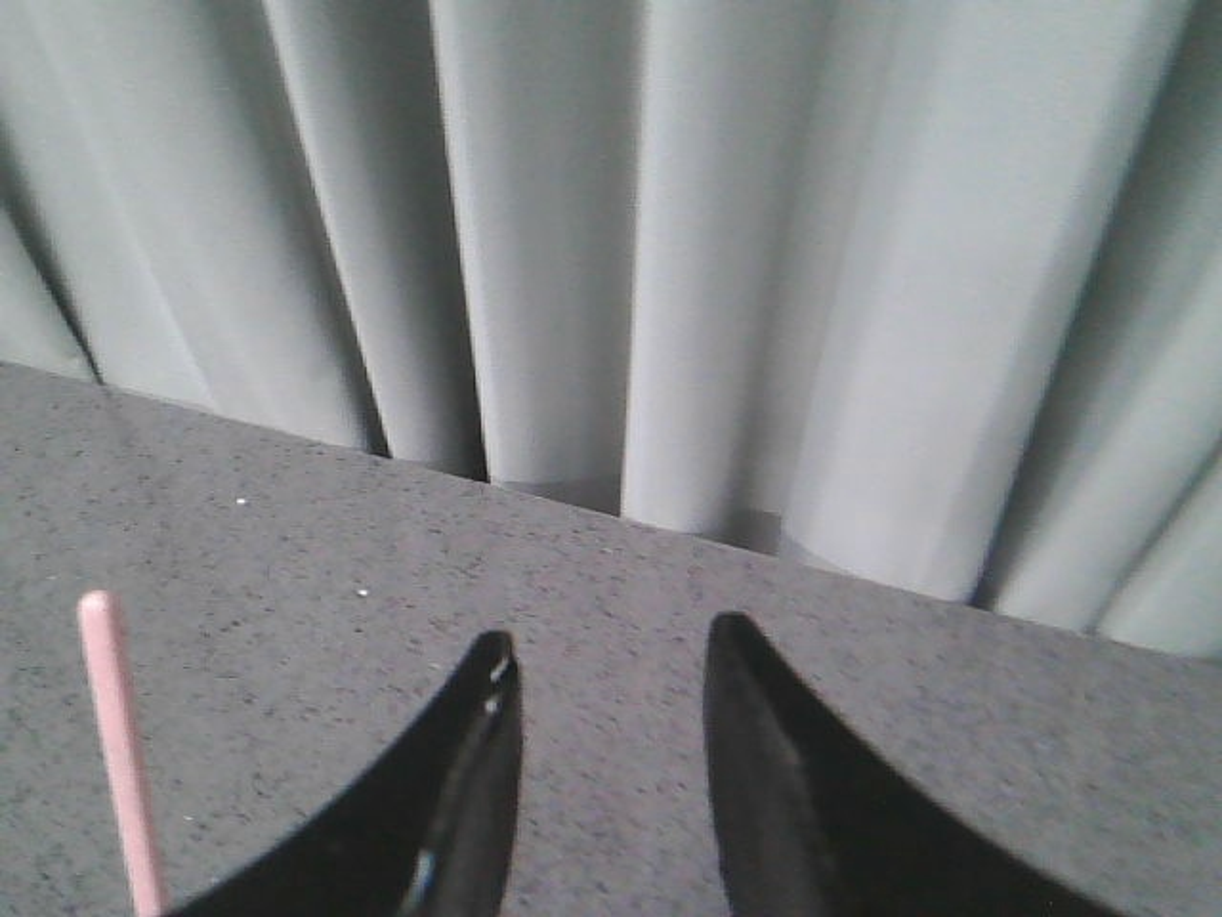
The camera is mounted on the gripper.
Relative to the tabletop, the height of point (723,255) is 163 millimetres.
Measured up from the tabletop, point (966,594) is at 0 millimetres.
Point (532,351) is 83 millimetres above the tabletop.
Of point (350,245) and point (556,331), point (350,245) is higher.
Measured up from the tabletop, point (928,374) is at 125 millimetres.
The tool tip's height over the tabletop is 271 millimetres.
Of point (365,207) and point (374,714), point (374,714) is lower.
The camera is 372 millimetres above the tabletop.
